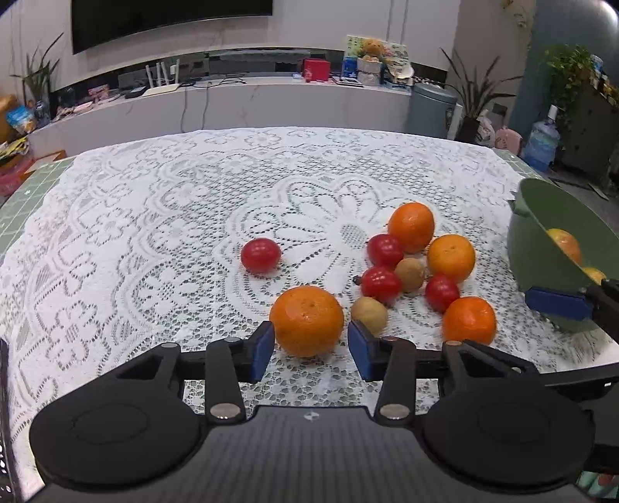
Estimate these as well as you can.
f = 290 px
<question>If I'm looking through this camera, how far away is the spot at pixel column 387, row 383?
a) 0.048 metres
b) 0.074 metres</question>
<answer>b</answer>
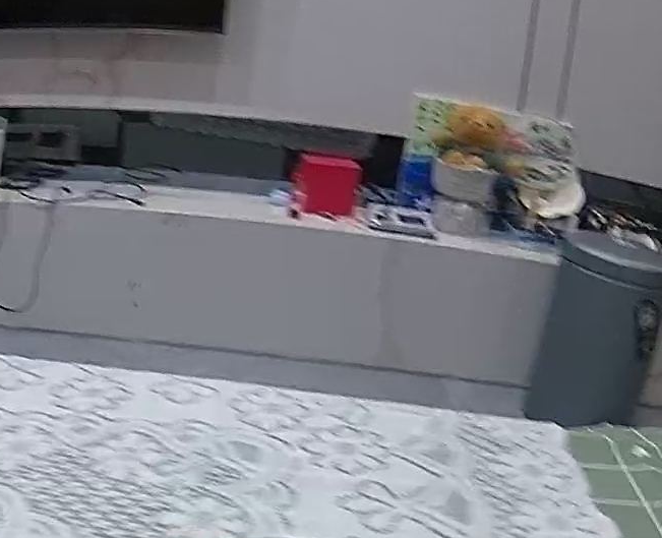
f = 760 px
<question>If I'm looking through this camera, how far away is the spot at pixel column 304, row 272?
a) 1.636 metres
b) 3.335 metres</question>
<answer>a</answer>
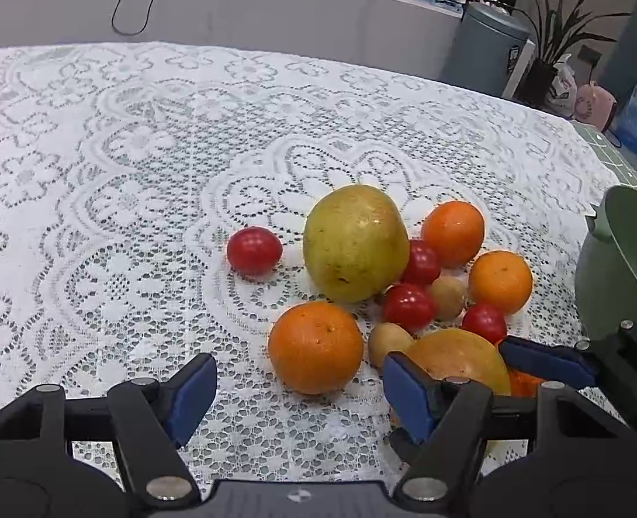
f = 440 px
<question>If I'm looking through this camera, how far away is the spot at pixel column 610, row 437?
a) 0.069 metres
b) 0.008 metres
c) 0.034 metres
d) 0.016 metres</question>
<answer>a</answer>
